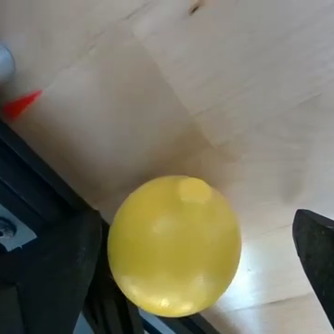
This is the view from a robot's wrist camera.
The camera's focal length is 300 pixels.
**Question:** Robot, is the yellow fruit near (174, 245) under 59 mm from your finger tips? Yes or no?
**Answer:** Yes

